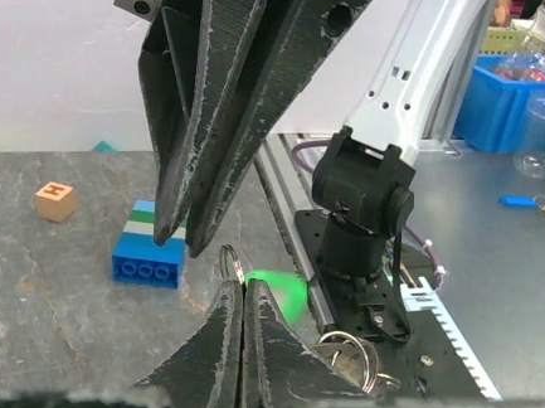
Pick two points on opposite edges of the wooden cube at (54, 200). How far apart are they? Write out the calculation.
True size ≈ 4.5 cm
Edge pixels: (54, 181), (54, 222)
Size in the image = 222 - 181 = 41 px
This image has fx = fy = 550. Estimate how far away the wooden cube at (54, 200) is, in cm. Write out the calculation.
Distance from the camera = focal length * true size / size in the image = 550 * 4.5 / 41 = 60.4 cm
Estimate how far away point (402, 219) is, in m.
0.49
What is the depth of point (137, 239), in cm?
53.1
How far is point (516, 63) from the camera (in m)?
0.82
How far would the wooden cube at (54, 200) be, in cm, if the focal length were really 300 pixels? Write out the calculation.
Distance from the camera = focal length * true size / size in the image = 300 * 4.5 / 41 = 32.9 cm
